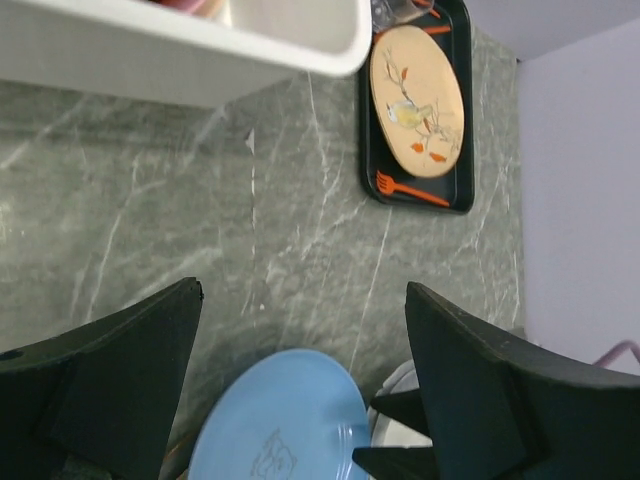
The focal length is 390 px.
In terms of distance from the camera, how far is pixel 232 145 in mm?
371

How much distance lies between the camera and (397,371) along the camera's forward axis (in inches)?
17.37

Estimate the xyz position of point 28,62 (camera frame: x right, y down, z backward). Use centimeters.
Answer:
(-16.9, -10.5, -22.6)

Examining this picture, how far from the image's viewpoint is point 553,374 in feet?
0.21

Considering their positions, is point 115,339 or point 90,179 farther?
point 90,179

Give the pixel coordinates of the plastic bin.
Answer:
(180,50)

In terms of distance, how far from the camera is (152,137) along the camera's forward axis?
1.062ft

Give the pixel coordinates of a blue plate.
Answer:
[285,430]

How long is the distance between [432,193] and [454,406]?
0.50 metres

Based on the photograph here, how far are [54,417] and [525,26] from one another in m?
0.85

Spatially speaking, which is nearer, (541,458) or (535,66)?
(541,458)

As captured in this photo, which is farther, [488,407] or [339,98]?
[339,98]

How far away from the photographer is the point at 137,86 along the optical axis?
0.27 meters

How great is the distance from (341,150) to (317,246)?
0.391ft

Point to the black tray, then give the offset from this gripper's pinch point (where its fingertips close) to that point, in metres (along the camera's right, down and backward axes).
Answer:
(455, 170), offset (0.220, -0.130, -0.462)

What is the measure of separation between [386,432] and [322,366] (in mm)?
117

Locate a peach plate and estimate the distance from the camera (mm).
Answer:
(417,100), 542 mm

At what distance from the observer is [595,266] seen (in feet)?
2.32

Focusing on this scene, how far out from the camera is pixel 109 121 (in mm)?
304

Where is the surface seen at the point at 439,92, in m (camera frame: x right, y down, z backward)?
(0.176, -0.218, -0.565)

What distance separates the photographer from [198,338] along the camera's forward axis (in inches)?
13.48
